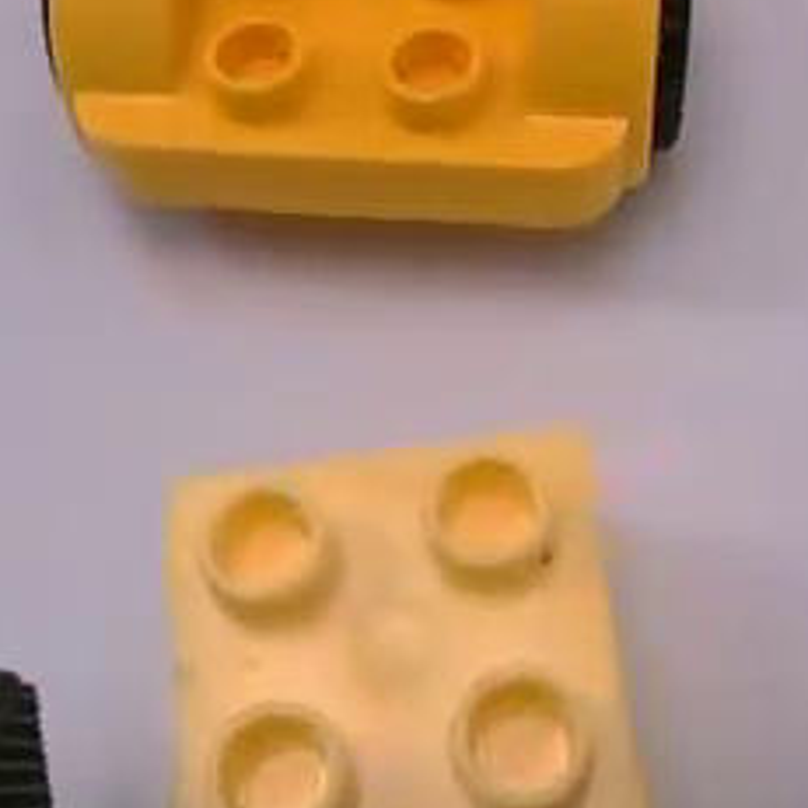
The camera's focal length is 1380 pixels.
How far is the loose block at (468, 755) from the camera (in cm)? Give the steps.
Actual span ≈ 3.1 cm
Edges: (181, 772), (635, 746)
Span in pixels = √((635 - 181)² + (772 - 746)²) = 455 px
Distance = focal length · actual span / span in pixels = 1380 · 3.1 / 455 = 9.4 cm
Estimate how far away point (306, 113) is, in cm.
12.6
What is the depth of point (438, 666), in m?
0.096
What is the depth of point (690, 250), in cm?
13.9
